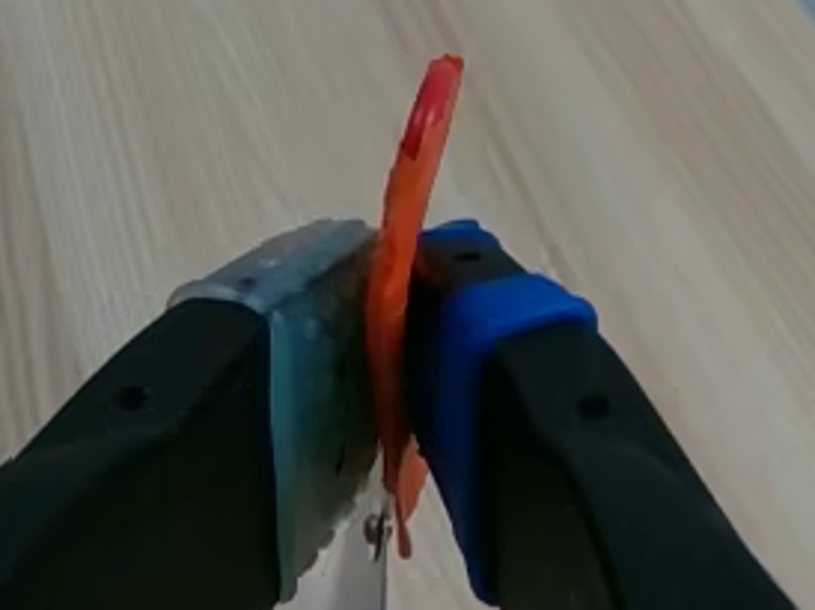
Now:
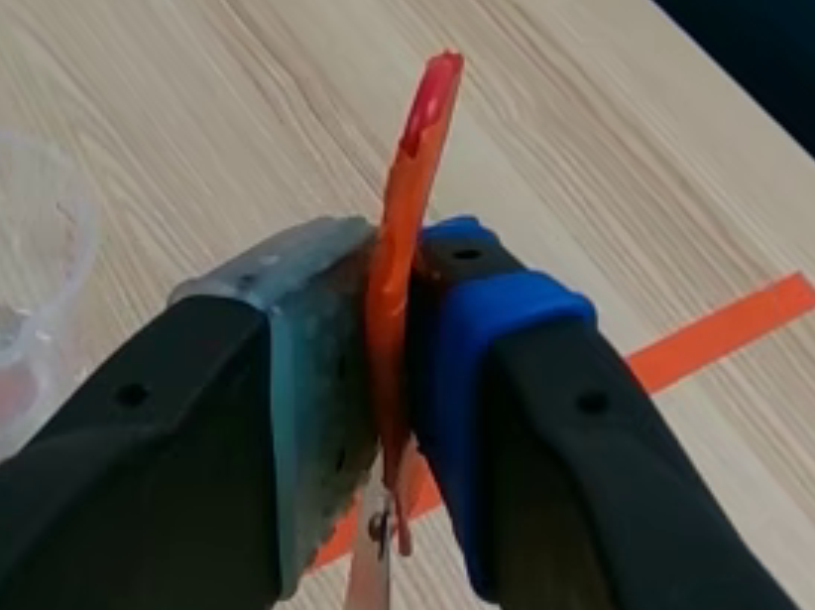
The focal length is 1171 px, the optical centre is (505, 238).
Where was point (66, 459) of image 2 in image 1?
on the gripper
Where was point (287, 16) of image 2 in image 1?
[629, 314]
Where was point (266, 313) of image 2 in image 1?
on the gripper
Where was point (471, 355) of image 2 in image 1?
on the gripper
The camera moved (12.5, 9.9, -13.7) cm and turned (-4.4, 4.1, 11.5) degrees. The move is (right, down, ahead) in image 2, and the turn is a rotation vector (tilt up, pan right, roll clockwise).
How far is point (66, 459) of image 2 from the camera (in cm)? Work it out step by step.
Match in image 1: it moves with the camera, so can't triangulate
Depth by eye ≈ 7.8 cm
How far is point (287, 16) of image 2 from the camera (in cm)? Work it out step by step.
Match in image 1: (629, 314)
Lens distortion: small
Corrected for the turn = (629, 314) rotated by (4.4, -4.1, -11.5) degrees = (549, 207)
Shift in x = 549 − 287 = 262 px
Pixels from centre = 549 − 505 = 44 px
Depth = (focal length × move right − pixels from centre × move ahead) ÷ shift = (1171 × 12.5 − 44 × (-13.7)) ÷ 262 = (14637.5 − (-602.8)) ÷ 262 = 15240.3 ÷ 262 = 58.2 cm
